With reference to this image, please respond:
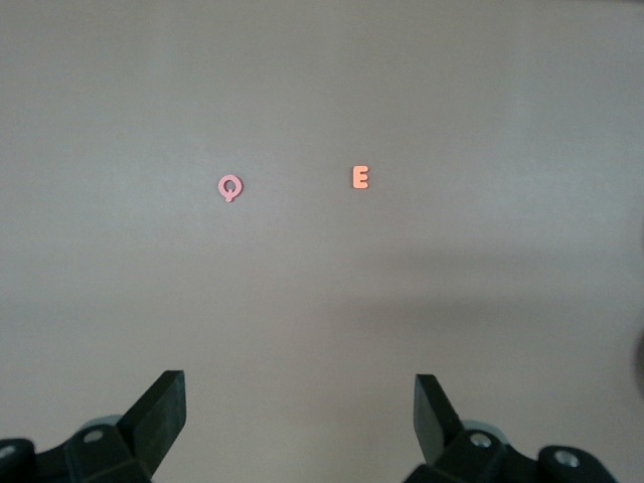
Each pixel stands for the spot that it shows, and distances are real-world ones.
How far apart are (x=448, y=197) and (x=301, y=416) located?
39.6 cm

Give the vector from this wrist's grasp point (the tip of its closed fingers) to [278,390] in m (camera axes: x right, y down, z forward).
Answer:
(-0.061, 0.158, 0.427)

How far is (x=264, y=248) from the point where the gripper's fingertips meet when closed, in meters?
0.423

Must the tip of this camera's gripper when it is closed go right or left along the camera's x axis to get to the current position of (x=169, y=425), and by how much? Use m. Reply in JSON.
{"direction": "left", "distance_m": 0.044}

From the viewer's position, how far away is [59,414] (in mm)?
592

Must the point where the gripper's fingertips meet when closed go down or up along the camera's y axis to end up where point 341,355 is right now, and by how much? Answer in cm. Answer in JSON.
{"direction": "down", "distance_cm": 10.3}

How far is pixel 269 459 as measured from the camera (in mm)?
598

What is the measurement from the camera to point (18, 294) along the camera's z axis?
57.8 cm

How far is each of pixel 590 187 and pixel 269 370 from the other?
1.806 ft

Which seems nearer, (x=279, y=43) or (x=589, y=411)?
(x=279, y=43)

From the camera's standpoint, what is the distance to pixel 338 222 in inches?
22.59

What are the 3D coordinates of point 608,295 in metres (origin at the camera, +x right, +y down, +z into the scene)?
(0.427, 0.075, 0.583)

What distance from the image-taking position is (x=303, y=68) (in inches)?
22.01

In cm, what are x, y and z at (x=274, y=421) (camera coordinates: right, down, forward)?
(-7.8, 26.8, 59.4)

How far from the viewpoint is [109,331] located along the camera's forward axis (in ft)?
1.914

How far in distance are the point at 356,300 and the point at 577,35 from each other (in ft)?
1.635

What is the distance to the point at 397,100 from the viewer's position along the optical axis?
0.562m

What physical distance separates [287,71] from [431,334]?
440mm

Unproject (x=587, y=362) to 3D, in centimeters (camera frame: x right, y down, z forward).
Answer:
(40.0, 17.9, 59.0)

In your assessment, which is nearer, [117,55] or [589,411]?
[117,55]

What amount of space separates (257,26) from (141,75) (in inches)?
7.14

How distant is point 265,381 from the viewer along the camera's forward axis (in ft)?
1.935

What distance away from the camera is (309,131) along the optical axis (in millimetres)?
565

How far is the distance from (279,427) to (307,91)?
504 mm
